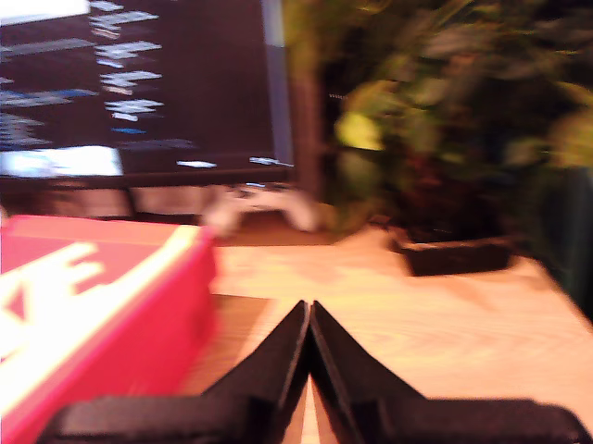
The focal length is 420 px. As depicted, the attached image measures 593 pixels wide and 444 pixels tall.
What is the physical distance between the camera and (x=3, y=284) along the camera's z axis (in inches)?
12.68

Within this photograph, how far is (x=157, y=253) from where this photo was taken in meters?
0.345

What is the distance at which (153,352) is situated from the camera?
0.301 m

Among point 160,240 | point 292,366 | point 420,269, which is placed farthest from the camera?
point 420,269

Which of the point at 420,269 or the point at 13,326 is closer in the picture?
the point at 13,326

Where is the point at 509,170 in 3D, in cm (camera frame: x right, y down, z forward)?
(21.5, -5.4, 44.0)

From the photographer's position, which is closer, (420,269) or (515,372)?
(515,372)

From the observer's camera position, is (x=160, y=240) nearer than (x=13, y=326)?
No

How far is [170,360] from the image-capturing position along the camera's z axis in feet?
1.082

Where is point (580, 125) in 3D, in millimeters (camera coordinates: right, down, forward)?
(233, -81, 354)

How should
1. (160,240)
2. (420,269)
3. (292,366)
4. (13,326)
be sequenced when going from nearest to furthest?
(292,366) < (13,326) < (160,240) < (420,269)

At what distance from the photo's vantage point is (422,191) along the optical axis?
508mm

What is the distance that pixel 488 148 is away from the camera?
17.43 inches

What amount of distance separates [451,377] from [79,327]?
0.280 metres

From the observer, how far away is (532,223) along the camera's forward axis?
48.2cm

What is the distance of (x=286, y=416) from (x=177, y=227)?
0.315 metres

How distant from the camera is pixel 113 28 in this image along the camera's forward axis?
1.457 feet

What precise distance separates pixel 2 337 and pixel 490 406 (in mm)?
302

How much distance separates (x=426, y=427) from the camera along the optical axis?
5.3 centimetres

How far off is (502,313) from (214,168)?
13.31 inches

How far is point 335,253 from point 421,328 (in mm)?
170

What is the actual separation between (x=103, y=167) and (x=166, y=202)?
0.612 ft

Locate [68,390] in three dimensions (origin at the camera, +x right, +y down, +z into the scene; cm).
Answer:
(-12.5, 9.1, 22.7)
